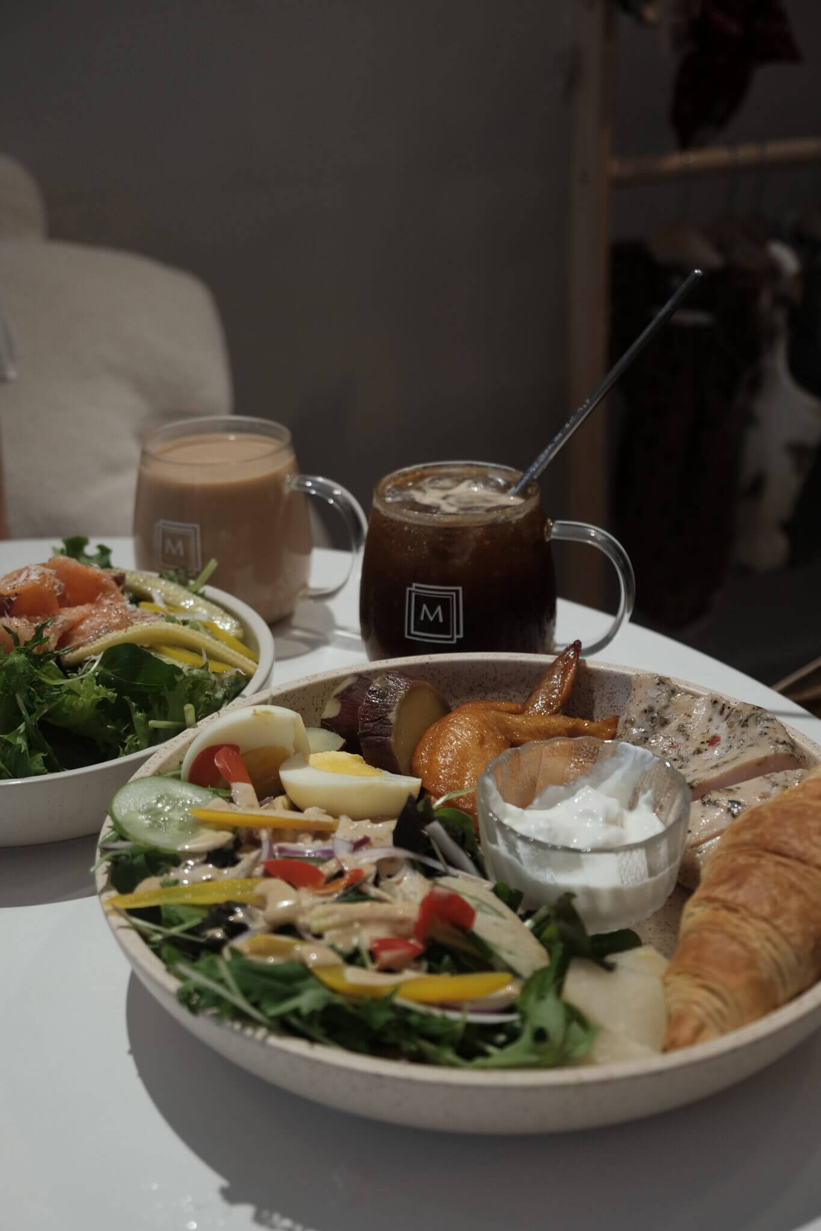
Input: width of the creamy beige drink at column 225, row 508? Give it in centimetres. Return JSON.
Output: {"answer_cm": 9.1}
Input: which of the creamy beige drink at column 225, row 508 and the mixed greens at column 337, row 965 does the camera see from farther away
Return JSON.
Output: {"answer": "creamy beige drink"}
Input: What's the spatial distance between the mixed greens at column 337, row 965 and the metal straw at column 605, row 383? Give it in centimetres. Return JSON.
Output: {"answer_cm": 29.3}
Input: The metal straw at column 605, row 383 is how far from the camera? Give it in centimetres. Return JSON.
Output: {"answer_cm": 72.1}
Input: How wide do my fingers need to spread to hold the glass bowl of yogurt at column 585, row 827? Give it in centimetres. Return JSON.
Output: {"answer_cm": 7.3}
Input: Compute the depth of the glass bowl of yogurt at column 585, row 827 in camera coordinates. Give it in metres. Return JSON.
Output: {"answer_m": 0.592}
